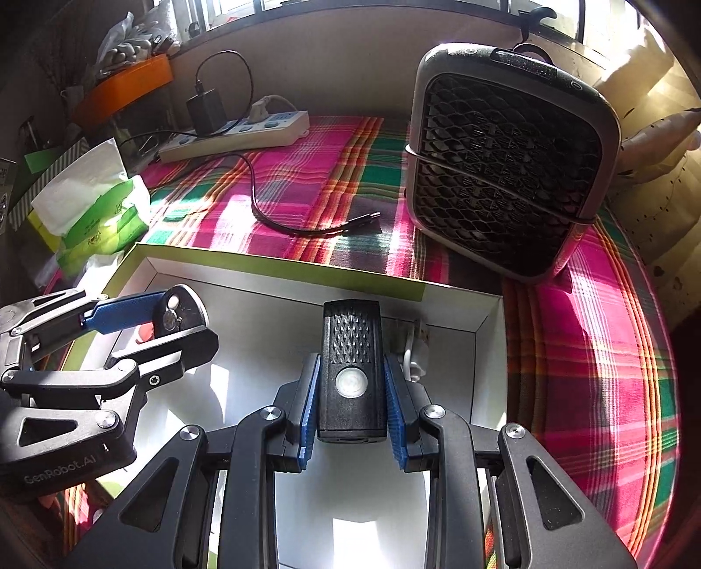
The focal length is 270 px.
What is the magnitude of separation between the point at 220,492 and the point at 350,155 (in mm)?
309

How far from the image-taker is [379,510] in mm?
91

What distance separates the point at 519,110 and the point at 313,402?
5.93 inches

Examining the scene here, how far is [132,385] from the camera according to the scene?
6.9 cm

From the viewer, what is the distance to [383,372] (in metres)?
0.107

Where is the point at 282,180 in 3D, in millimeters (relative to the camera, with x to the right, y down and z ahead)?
(-63, -109, 239)

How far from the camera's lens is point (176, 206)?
24.1 centimetres

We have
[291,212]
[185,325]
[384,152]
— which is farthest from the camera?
[384,152]

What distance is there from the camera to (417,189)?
5.93 inches

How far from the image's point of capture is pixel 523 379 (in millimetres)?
120

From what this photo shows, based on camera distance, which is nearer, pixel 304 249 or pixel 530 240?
pixel 530 240

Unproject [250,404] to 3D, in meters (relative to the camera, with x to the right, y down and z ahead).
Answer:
(-0.050, 0.057, 0.124)

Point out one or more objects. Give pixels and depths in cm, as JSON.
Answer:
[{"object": "grey fan heater", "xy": [504, 175], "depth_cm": 10.8}]

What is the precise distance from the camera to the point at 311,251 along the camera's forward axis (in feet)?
0.591

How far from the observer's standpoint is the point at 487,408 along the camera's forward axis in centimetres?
9.7

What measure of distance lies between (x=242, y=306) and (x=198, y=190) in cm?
18.7

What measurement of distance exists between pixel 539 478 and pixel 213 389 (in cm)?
15.0

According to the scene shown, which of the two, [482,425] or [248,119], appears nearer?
[482,425]
